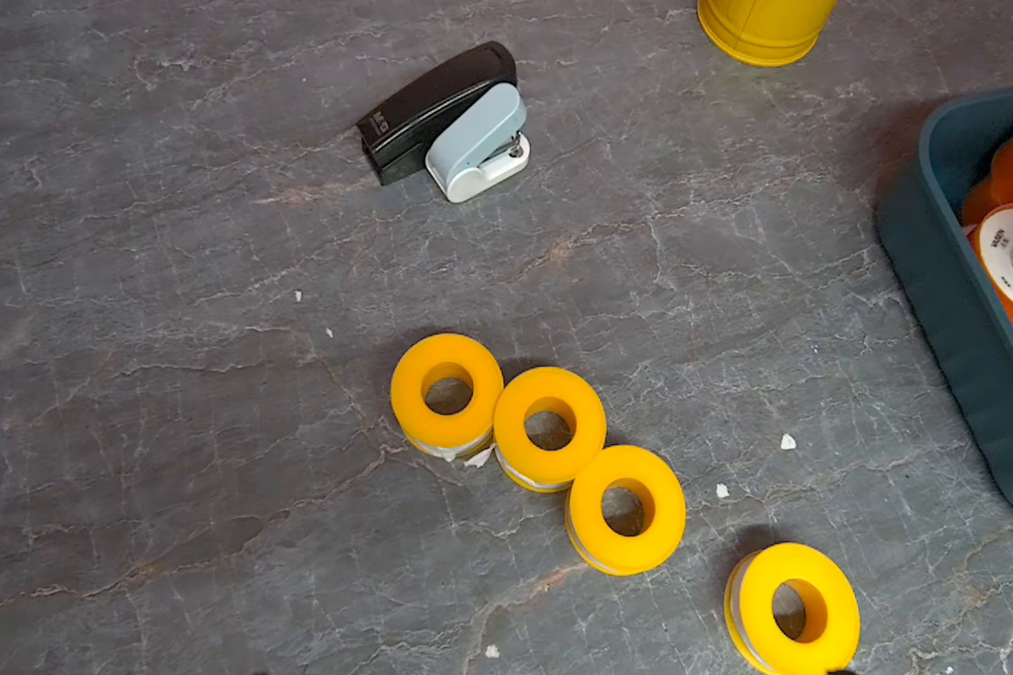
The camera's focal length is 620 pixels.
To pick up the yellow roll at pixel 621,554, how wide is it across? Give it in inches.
My estimate is 2.4 in.
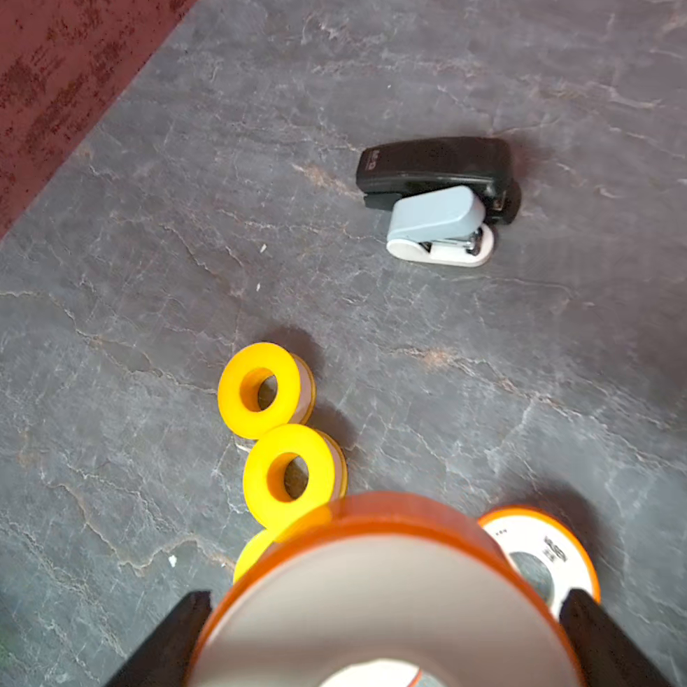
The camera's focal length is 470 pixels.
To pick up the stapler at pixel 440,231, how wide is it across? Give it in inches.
My estimate is 2.5 in.
